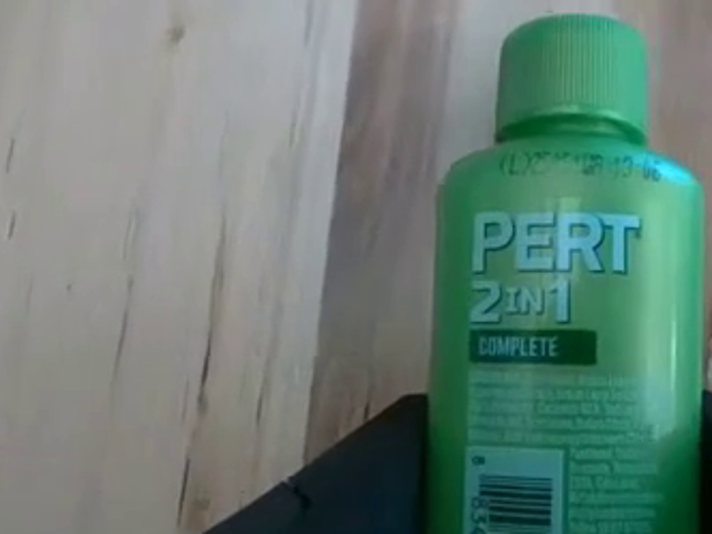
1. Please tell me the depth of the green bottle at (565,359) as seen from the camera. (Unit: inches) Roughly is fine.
3 inches
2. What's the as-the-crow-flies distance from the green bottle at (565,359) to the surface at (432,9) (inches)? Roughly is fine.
3 inches
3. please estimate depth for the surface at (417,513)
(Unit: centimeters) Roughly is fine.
9 centimeters
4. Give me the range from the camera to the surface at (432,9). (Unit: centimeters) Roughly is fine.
12 centimeters
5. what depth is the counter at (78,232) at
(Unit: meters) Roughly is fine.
0.12 meters
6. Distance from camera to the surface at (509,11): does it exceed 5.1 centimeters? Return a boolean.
true
